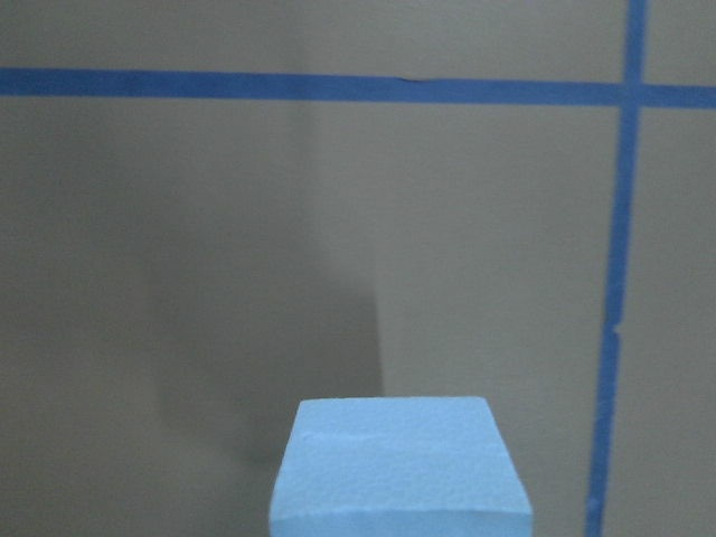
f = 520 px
Operator: What is the Euclidean distance between the surface at (346,492) and the surface at (373,395) (cm)? A rough figure will do. Don't use digits.
Robot: twelve centimetres
Operator: Measure how far the surface at (22,200) and the surface at (426,322) are from each other. In cm, please. A rough figure will do. Don't use digits.
Robot: eighteen centimetres
Operator: Which of the two, the surface at (22,200) or the surface at (346,492), is further from the camera?
Robot: the surface at (22,200)
Operator: What is the distance between the surface at (161,113) and the surface at (649,327), measured point to point (cm)? A rough figure will do. Don't use digits.
Robot: twenty-four centimetres
Operator: Tell me if the surface at (426,322) is beyond 20 centimetres from the camera.
Robot: yes
Operator: Please verify whether the lens is less than 12 centimetres from the surface at (649,327).
Robot: no
Operator: Please tell me the depth of the surface at (341,299) as seen from the camera. In cm, please. A rough figure will do. Don't use digits.
Robot: twenty-three centimetres
Operator: What's the distance to the surface at (161,113) from the camera position (cm)? A rough figure will do. Don't use digits.
Robot: twenty-one centimetres
